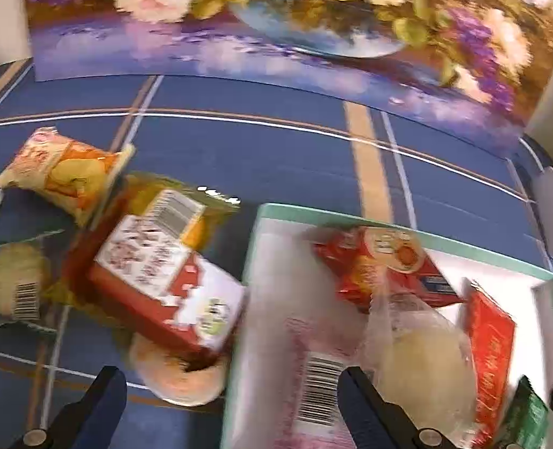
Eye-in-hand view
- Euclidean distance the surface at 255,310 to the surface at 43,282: 13.1 cm
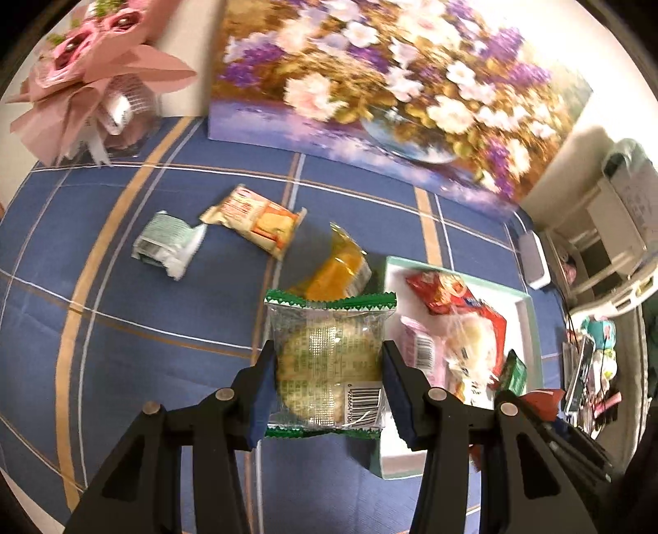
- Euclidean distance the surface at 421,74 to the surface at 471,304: 30.9 cm
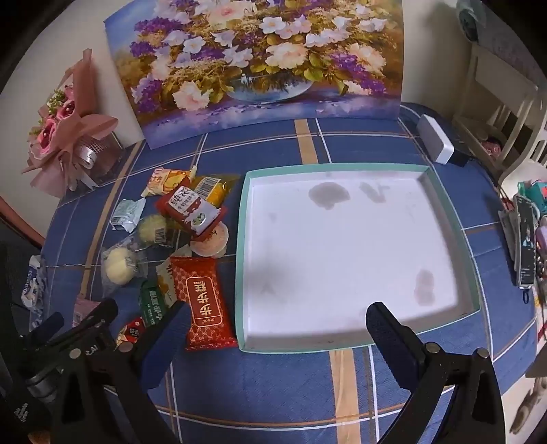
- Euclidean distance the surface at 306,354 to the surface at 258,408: 8.5 cm
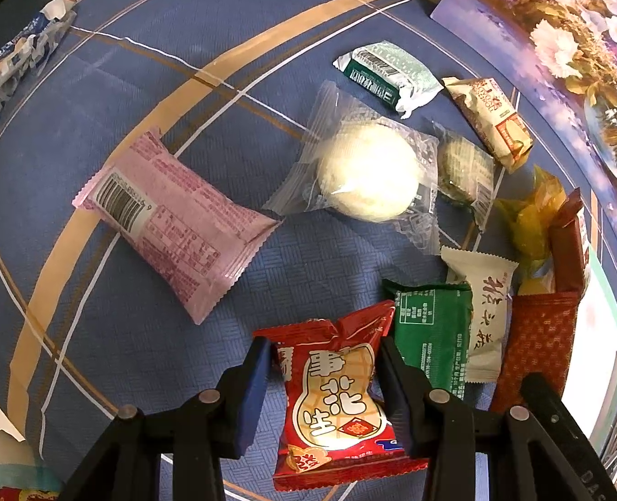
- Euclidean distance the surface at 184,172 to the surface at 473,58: 36.3 cm
